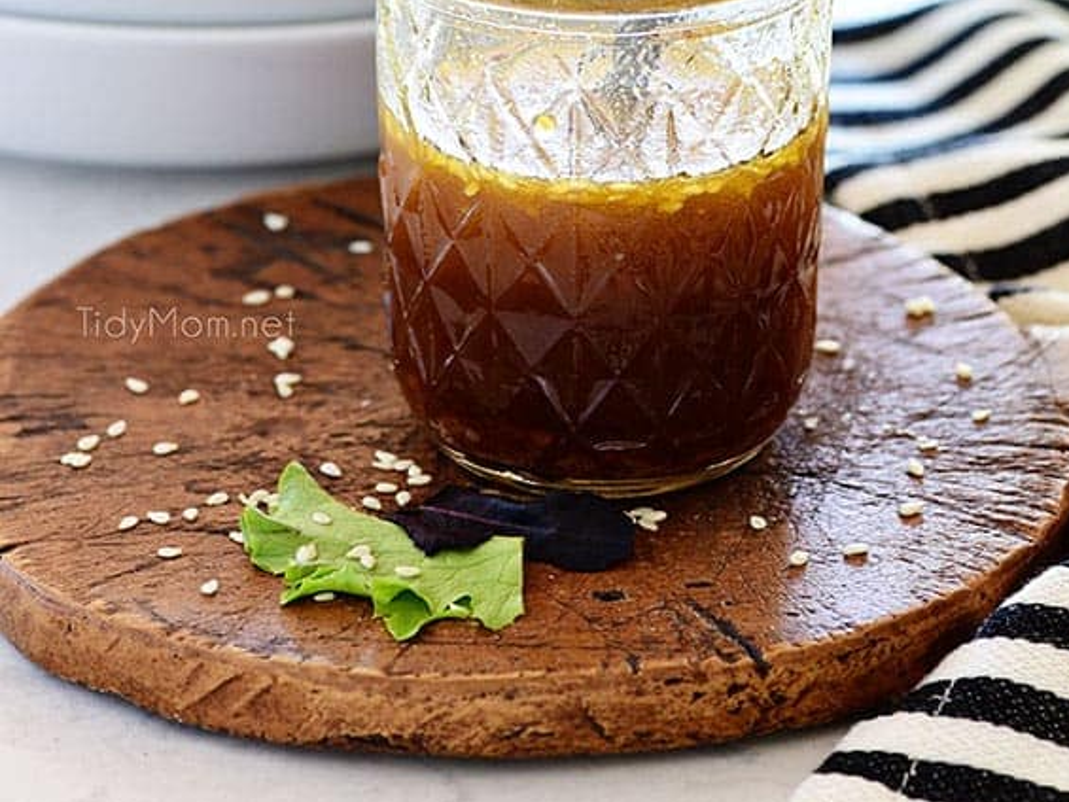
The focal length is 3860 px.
[INFO] pixel 252,375 depth (from camera): 0.601 m
[INFO] range offset pixel 188,120 behind pixel 579,72: 0.103 m
[INFO] depth to the dark vinaigrette dressing at 600,309: 0.557 m
[INFO] front-most of pixel 190,93, the glass mason jar at 600,103: the glass mason jar at 600,103
